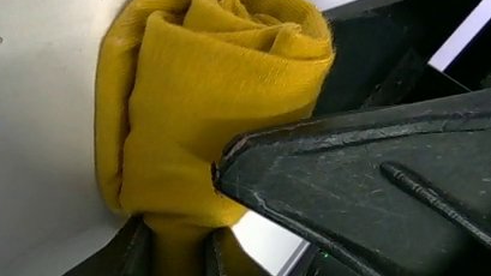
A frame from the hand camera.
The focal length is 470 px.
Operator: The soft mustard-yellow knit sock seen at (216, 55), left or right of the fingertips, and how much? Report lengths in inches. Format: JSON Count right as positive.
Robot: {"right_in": 0.4}
